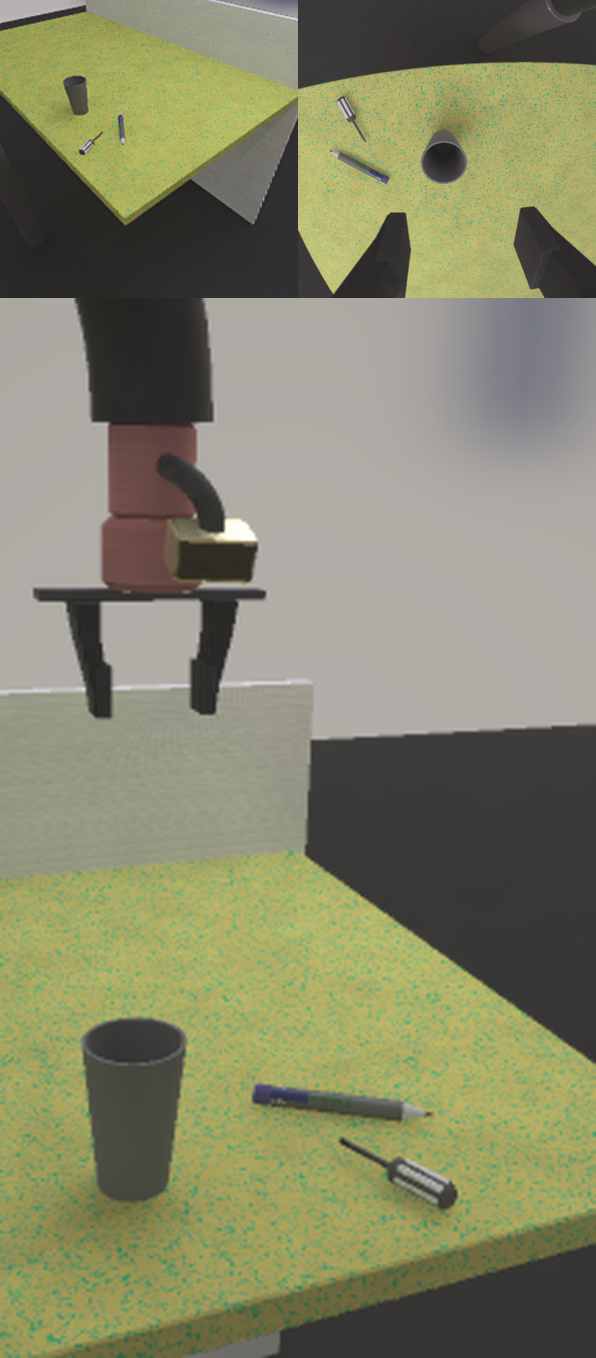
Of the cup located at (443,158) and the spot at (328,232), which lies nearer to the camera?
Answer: the cup located at (443,158)
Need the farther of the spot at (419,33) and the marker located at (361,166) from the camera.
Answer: the spot at (419,33)
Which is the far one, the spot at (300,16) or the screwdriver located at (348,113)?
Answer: the spot at (300,16)
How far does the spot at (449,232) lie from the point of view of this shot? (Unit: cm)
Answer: roughly 53.9 cm
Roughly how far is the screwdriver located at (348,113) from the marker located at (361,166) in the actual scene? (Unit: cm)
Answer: roughly 11.6 cm
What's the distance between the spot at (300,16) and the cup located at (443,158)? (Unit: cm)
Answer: roughly 134.6 cm
